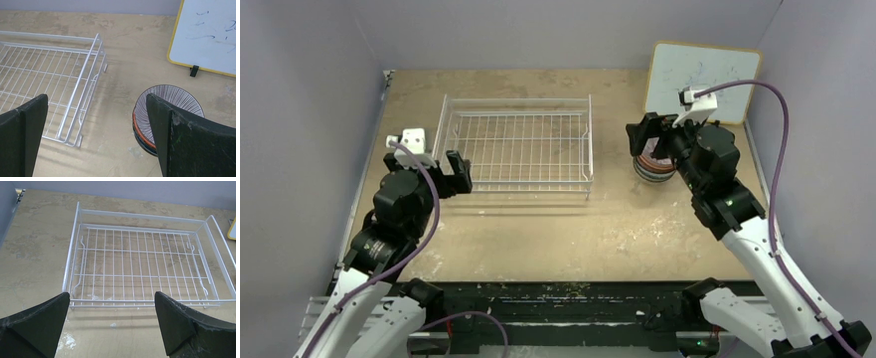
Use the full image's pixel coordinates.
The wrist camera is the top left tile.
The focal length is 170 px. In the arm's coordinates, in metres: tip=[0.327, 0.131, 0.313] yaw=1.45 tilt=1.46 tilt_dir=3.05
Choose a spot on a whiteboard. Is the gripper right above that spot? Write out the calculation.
Whiteboard: at (214, 28)
Spot straight below the gripper: (123, 153)
Error right in the picture ≈ 0.237 m
Error up in the picture ≈ 0.243 m
Picture right, in the arm's axes = (cos(yaw), sin(yaw)) = (cos(1.45), sin(1.45)) = (0.121, 0.993)
Picture up, in the arm's axes = (-sin(yaw), cos(yaw)) = (-0.993, 0.121)
Move = error right × picture right + error up × picture up = 0.237 × (0.121, 0.993) + 0.243 × (-0.993, 0.121) = (-0.213, 0.265) m
Target = tip + move = (0.327, 0.131) + (-0.213, 0.265) = (0.114, 0.396) m
Distance to move = √((-0.213)² + 0.265²) = 0.340 m
Lined up (within 0.02 m)? 0.340 ≥ 0.02, so no
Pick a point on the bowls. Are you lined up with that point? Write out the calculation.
Bowls: at (174, 98)
Spot straight below the gripper: (123, 153)
Error right in the picture ≈ 0.110 m
Error up in the picture ≈ 0.076 m
Picture right, in the arm's axes = (cos(yaw), sin(yaw)) = (cos(1.45), sin(1.45)) = (0.121, 0.993)
Picture up, in the arm's axes = (-sin(yaw), cos(yaw)) = (-0.993, 0.121)
Move = error right × picture right + error up × picture up = 0.110 × (0.121, 0.993) + 0.076 × (-0.993, 0.121) = (-0.062, 0.118) m
Target = tip + move = (0.327, 0.131) + (-0.062, 0.118) = (0.265, 0.249) m
Distance to move = √((-0.062)² + 0.118²) = 0.133 m
Lined up (within 0.02 m)? 0.133 ≥ 0.02, so no
